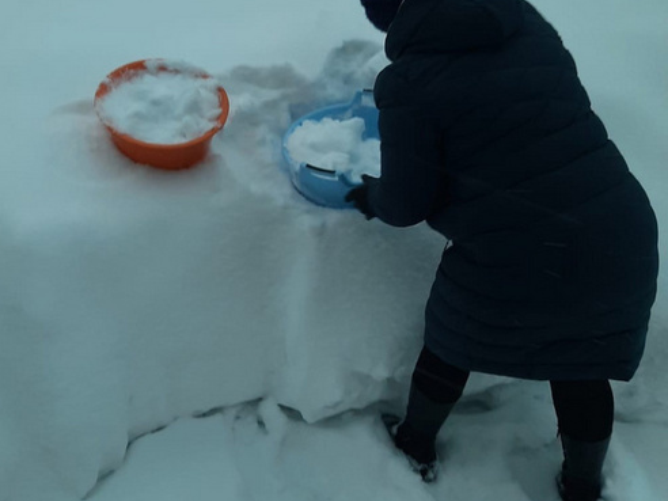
Input: How far back from the lens is the blue bowl at (322,177)?
(A) 5.70 m
(B) 2.79 m
Output: (B)
Input: How far back from the lens is the orange bowl filled with snow at (162,112)?
(A) 1.60 m
(B) 0.49 m
(C) 2.90 m
(D) 0.89 m
Output: (C)
Input: How far back from the lens is pixel (507,262)?
(A) 0.73 m
(B) 2.41 m
(C) 1.33 m
(D) 0.40 m
Output: (B)
Input: How far back from the lens is the black boot at (420,432)?
(A) 11.43 m
(B) 2.74 m
(C) 5.60 m
(D) 23.35 m
Output: (B)
Input: How far back from the lens is pixel (262,265)?
(A) 5.49 m
(B) 1.48 m
(C) 2.85 m
Output: (C)
Input: How far back from the lens is pixel (588,299)?
(A) 3.71 m
(B) 5.75 m
(C) 2.40 m
Output: (C)
Input: I'd like the distance from the camera to pixel (143,27).
(A) 3.44 m
(B) 4.83 m
Output: (A)
Input: how far apart the black boot at (420,432) and the blue bowl at (322,177)
(A) 0.34 m
(B) 0.72 m
Output: (B)
